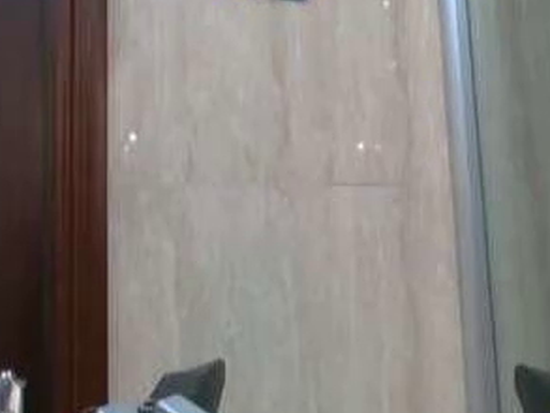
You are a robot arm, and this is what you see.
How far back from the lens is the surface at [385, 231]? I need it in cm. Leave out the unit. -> 90.7
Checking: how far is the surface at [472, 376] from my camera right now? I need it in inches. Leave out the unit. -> 35.8
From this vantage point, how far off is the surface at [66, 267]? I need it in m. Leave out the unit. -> 0.783
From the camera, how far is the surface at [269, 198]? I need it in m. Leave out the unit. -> 0.878
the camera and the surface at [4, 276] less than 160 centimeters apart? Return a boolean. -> true
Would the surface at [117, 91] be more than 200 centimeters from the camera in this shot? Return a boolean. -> false
